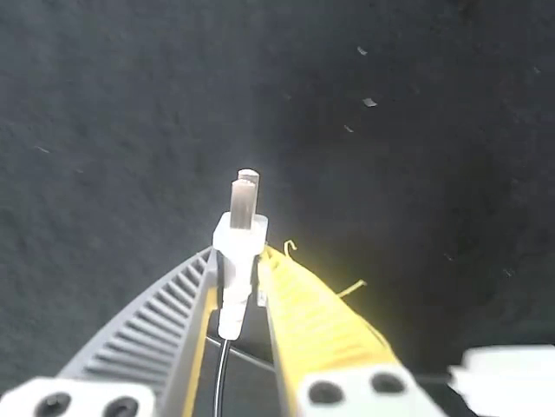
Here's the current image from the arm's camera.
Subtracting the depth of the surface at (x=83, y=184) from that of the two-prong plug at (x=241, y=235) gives -41 millimetres.
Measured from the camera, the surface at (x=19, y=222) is 164 millimetres away.
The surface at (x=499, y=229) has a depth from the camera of 171 millimetres.
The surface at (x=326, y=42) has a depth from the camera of 148 millimetres.
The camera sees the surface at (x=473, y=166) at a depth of 163 millimetres.
